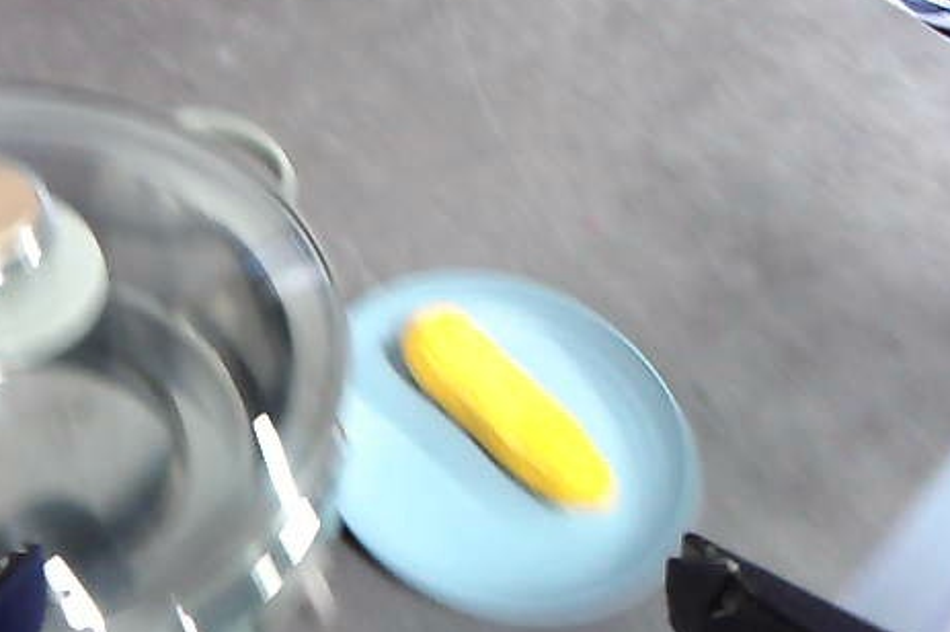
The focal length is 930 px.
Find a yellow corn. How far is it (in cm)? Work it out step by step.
Pixel: (536, 440)
Edge pixels: (410, 319), (608, 507)
Size in the image = √((608 - 410)² + (507 - 319)²) = 273 px
Real size ≈ 13.9 cm
Distance = focal length · real size / size in the image = 930 · 13.9 / 273 = 47.4 cm
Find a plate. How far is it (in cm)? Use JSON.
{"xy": [394, 470], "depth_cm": 46.2}
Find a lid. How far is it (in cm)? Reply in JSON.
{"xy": [7, 317], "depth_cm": 28.4}
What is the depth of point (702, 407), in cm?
52.5
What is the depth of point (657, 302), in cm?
56.4
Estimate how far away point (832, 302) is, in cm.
59.0
